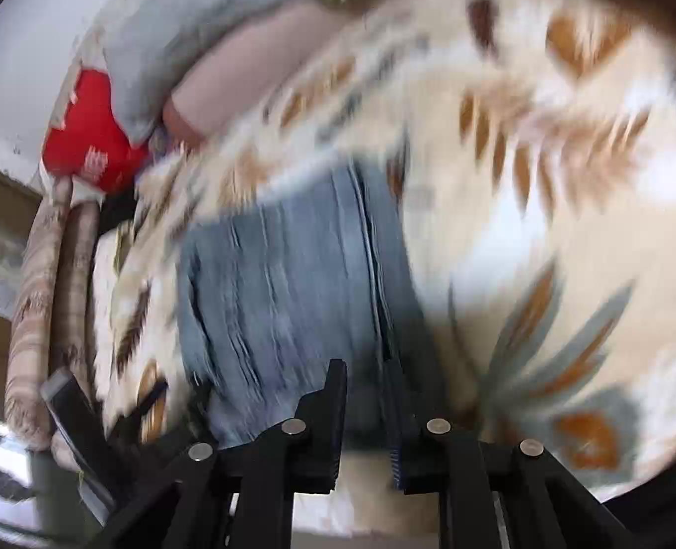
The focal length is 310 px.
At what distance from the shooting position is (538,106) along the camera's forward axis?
165mm

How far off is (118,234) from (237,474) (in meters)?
0.793

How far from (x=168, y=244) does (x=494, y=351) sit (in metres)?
0.535

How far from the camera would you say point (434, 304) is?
16.5cm

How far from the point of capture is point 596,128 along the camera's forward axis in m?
0.132

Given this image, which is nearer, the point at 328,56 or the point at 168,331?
the point at 168,331

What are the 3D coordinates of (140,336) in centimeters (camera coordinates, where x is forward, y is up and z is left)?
(43.7, -10.2, 34.2)

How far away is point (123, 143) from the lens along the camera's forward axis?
0.624 meters

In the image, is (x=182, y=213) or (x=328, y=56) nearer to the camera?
(x=328, y=56)

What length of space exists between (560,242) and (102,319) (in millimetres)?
822

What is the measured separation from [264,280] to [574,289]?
0.214m

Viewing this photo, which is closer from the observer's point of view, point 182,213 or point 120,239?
point 182,213

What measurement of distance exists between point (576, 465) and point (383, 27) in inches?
21.91

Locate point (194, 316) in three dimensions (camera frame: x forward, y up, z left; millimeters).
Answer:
(267, -39, 137)

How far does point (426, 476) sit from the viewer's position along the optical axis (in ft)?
0.203

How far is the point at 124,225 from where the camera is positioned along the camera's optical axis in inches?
25.79

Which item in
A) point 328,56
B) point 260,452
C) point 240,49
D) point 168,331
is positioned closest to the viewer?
point 260,452

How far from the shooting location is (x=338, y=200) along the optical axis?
0.758ft

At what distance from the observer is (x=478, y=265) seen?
156mm

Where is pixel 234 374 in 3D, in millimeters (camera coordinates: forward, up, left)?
(225, -79, 84)

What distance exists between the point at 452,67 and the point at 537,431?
0.291m

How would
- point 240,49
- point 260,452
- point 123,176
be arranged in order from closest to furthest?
point 260,452 → point 240,49 → point 123,176

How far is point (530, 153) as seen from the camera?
0.158 m
